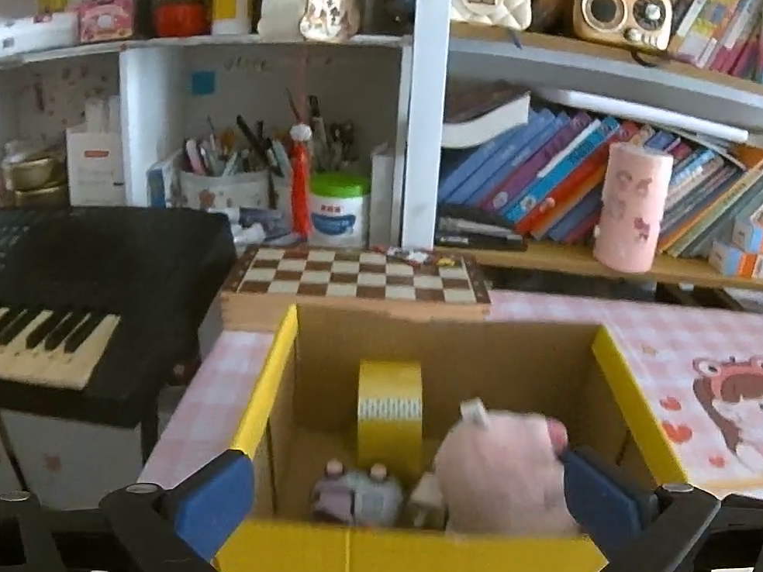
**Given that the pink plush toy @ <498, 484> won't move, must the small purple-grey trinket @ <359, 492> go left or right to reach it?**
Right.

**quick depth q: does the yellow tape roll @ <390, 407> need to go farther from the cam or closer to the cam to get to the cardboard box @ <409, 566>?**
Closer.

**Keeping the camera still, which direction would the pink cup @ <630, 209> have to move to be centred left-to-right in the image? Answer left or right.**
Left.

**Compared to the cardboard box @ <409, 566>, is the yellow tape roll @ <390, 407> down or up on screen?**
Up.

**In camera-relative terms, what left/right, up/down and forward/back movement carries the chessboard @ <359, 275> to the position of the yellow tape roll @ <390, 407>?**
Right: 44 mm, down: 103 mm and back: 265 mm.

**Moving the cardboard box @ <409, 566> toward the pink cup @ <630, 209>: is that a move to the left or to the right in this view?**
Right.

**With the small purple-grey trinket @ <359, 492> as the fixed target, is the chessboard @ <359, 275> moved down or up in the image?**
Down.

